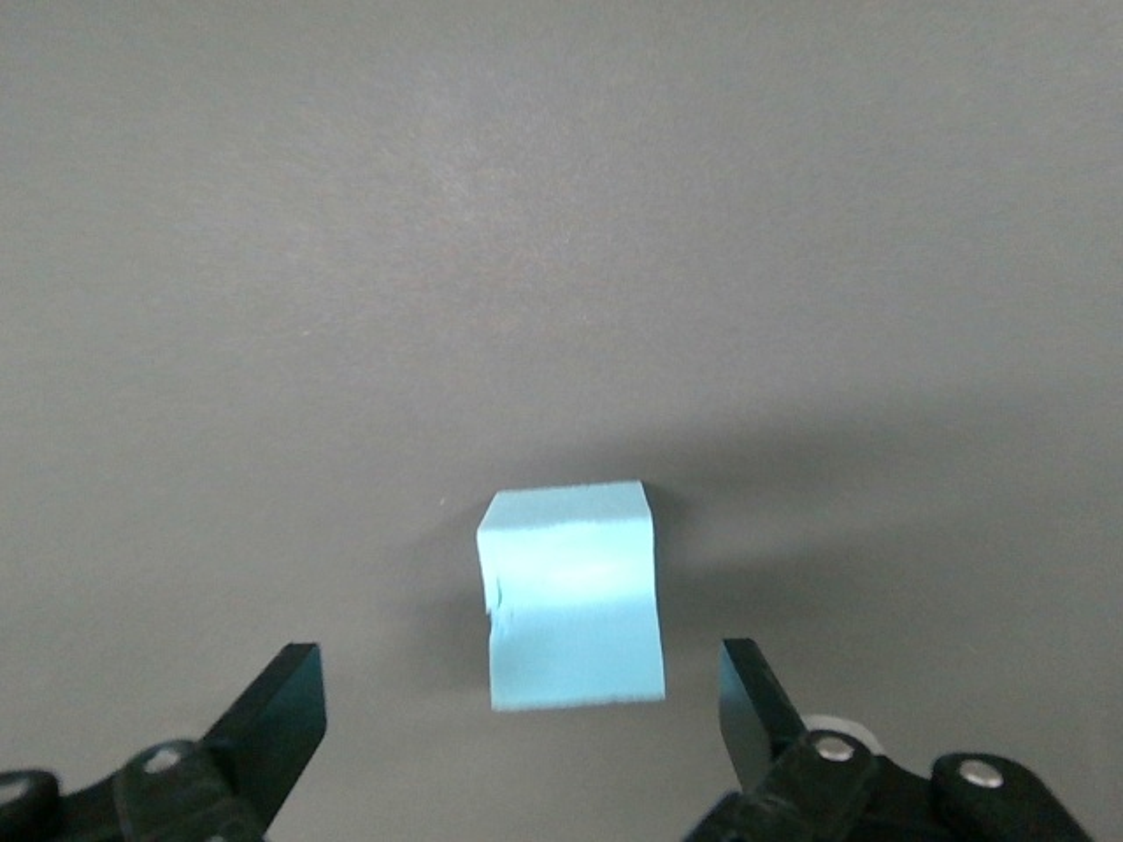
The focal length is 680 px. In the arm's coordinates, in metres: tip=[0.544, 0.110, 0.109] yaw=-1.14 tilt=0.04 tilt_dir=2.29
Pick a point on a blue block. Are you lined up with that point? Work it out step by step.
Blue block: at (567, 553)
Where the gripper would land: (538, 615)
Error right in the picture: about 0.010 m
Error up in the picture: about 0.019 m
Picture right, in the arm's axes = (cos(yaw), sin(yaw)) = (cos(-1.14), sin(-1.14)) = (0.418, -0.909)
Picture up, in the arm's axes = (-sin(yaw), cos(yaw)) = (0.909, 0.418)
Move = error right * picture right + error up * picture up = 0.010 * (0.418, -0.909) + 0.019 * (0.909, 0.418) = (0.021, -0.001) m
Goal = tip + move = (0.544, 0.110) + (0.021, -0.001) = (0.565, 0.109) m
Distance to move = sqrt(0.021^2 + (-0.001)^2) = 0.021 m
Lined up (within 0.02 m)? 0.021 >= 0.02, so no
